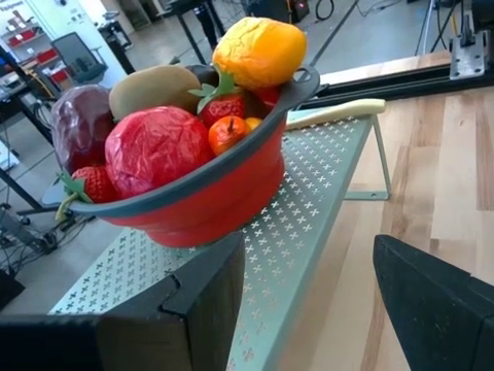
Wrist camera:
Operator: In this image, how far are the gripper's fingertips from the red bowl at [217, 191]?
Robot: around 123 mm
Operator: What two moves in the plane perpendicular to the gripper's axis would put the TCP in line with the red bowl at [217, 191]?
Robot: left: 51 mm and down: 21 mm
